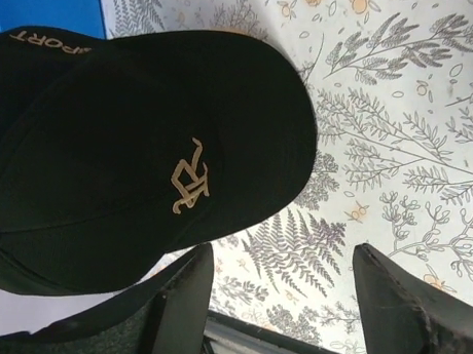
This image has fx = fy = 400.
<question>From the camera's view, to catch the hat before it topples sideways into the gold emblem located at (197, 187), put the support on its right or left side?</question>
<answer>right</answer>
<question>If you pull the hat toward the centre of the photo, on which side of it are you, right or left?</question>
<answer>right</answer>
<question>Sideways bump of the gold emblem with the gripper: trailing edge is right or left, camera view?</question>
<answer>right</answer>
